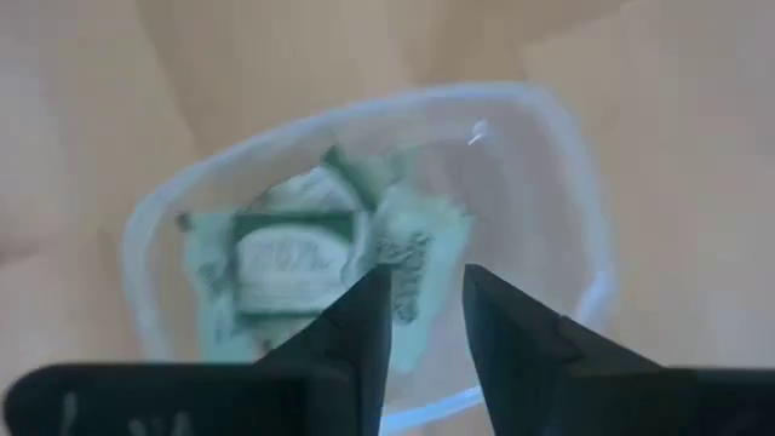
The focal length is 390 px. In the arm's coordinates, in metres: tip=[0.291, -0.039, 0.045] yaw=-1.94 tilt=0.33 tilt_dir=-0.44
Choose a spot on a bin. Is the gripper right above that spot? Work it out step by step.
Bin: at (570, 182)
Going straight down, the gripper lands at: (415, 268)
Gap right in the picture ≈ 0.070 m
Gap up in the picture ≈ 0.032 m
Picture right, in the arm's axes = (cos(yaw), sin(yaw)) = (cos(-1.94), sin(-1.94)) = (-0.361, -0.933)
Picture up, in the arm's axes = (-sin(yaw), cos(yaw)) = (0.933, -0.361)
Move = gap right × picture right + gap up × picture up = 0.070 × (-0.361, -0.933) + 0.032 × (0.933, -0.361) = (0.005, -0.077) m
New position = tip + move = (0.291, -0.039) + (0.005, -0.077) = (0.296, -0.116) m
Length of the move = √(0.005² + (-0.077)²) = 0.077 m
Lined up (within 0.02 m)? 0.077 ≥ 0.02, so no
